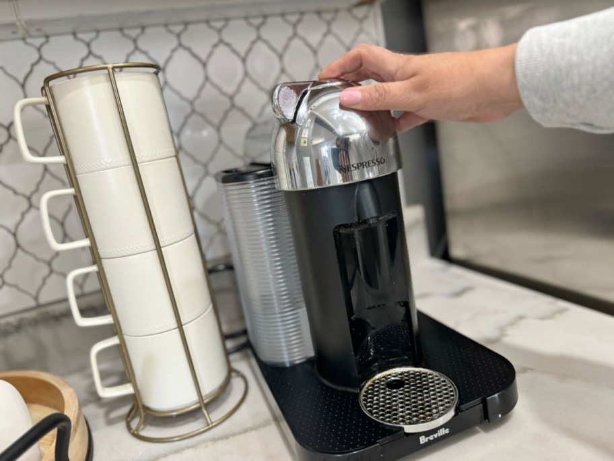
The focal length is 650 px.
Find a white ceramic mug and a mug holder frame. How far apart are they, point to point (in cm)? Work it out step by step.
White ceramic mug: at (104, 120), depth ≈ 57.2 cm
Mug holder frame: at (108, 300), depth ≈ 62.0 cm
Gap in the image plane ≈ 16.2 cm
Depth gap = 62.0 − 57.2 = 4.8 cm
Total distance = √(gap in the image plane² + depth gap²) = √(16.2² + 4.8²) = 16.9 cm
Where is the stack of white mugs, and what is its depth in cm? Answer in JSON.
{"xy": [136, 236], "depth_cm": 59.9}
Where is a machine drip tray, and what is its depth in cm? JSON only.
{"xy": [409, 398], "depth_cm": 57.4}
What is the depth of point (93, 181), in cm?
58.4
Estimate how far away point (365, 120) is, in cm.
55.0
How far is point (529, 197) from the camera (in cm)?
82.8
